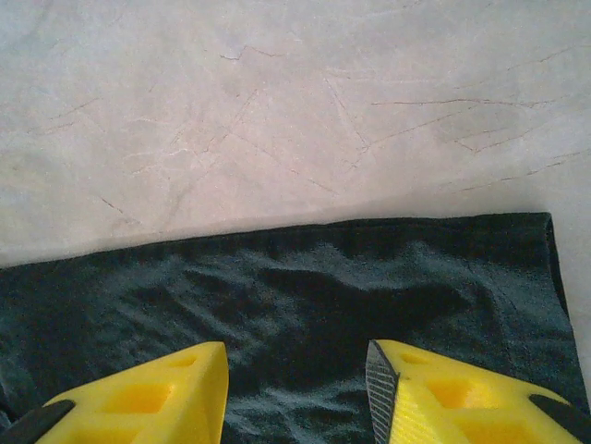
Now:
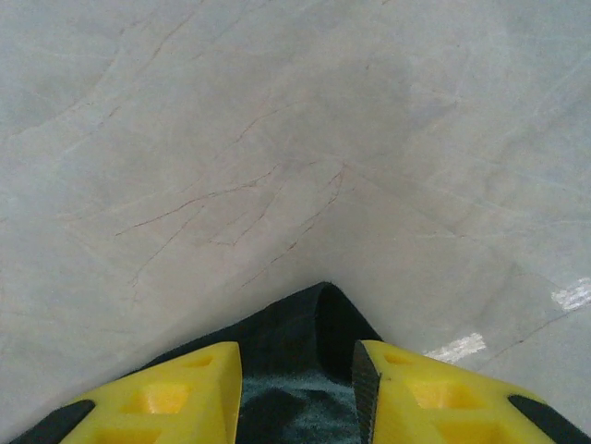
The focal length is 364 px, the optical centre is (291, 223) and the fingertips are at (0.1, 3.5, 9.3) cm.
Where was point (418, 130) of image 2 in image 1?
out of view
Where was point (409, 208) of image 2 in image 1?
out of view
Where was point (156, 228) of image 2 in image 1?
[412, 112]
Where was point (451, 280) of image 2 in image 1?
out of view
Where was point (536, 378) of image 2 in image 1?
out of view
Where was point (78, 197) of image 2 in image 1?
[358, 59]
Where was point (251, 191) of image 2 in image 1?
[524, 110]
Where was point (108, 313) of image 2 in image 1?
[323, 167]
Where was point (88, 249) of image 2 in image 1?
[339, 107]
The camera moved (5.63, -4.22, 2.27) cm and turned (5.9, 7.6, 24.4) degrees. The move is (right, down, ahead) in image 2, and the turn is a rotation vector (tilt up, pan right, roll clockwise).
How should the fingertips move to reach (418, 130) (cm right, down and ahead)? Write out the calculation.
Same point in image 1: out of view, so can't triangulate
Depth by eye ≈ 10.2 cm
Right of the camera = (x - centre x) × depth / focal length = (418 - 291) × 10.2 / 364 = 3.6 cm
Down from the camera = (y - centre y) × depth / focal length = (130 - 223) × 10.2 / 364 = -2.6 cm
From the fingertips = (right, down, depth) - fingertips = (3.6, -2.6, 10.2) - (0.1, 3.5, 9.3) = (3.5, -6.1, 0.9) cm
Between the fingers? no
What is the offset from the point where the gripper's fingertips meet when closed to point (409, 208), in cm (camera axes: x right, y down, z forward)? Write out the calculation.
Same point in image 1: out of view, so can't triangulate
Depth by eye ≈ 10.9 cm
Right of the camera = (x - centre x) × depth / focal length = (409 - 291) × 10.9 / 364 = 3.5 cm
Down from the camera = (y - centre y) × depth / focal length = (208 - 223) × 10.9 / 364 = -0.4 cm
From the fingertips = (right, down, depth) - fingertips = (3.5, -0.4, 10.9) - (0.1, 3.5, 9.3) = (3.4, -3.9, 1.6) cm
Between the fingers? no
